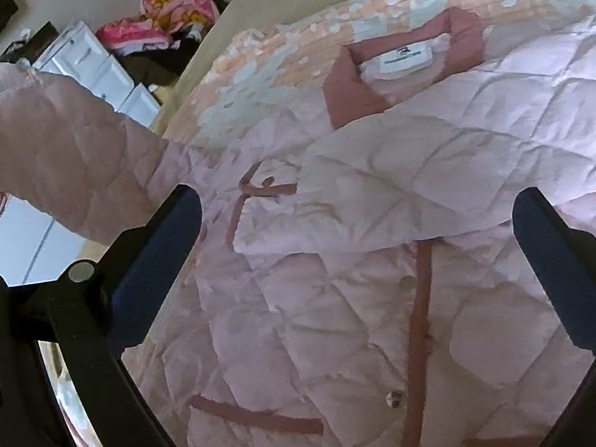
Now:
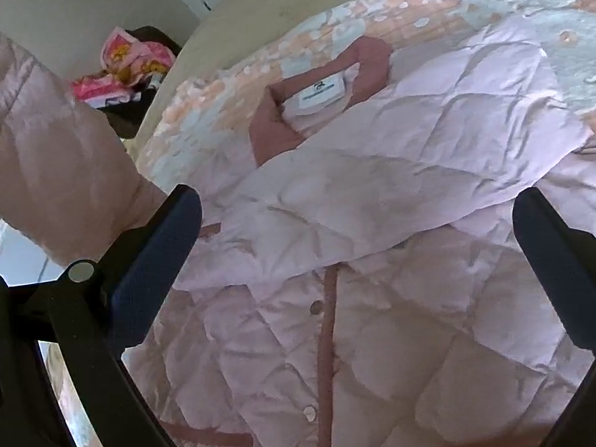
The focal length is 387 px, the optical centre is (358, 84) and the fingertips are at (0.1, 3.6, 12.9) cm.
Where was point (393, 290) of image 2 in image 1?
[497, 270]
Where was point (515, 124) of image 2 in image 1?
out of view
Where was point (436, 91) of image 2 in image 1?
[545, 72]
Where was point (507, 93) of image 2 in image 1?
out of view
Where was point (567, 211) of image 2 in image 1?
out of view
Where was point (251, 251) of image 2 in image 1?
[336, 217]
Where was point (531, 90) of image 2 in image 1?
out of view
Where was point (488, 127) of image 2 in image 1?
out of view
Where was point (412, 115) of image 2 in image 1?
[521, 92]
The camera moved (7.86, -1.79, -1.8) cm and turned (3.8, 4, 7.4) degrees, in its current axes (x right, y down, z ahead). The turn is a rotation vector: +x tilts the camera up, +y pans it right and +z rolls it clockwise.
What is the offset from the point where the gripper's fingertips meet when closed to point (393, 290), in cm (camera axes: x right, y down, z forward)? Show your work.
In image 1: (497, 270)
Lens distortion: too large to triangulate
Depth by eye ≈ 27.0 cm
Right of the camera ≈ 2.7 cm
Down from the camera ≈ 16.1 cm
Offset = (right, down, depth) - fingertips = (2.7, 16.1, 27.0) - (0.1, 3.6, 12.9) = (2.6, 12.5, 14.1) cm
Would closing now pinch that exact spot? no
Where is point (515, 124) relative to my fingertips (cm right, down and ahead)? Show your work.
In image 1: out of view, so can't triangulate
Depth by eye ≈ 29.5 cm
Right of the camera ≈ 12.8 cm
Down from the camera ≈ 3.3 cm
Offset = (right, down, depth) - fingertips = (12.8, 3.3, 29.5) - (0.1, 3.6, 12.9) = (12.7, -0.3, 16.6) cm
Would closing now pinch that exact spot? no
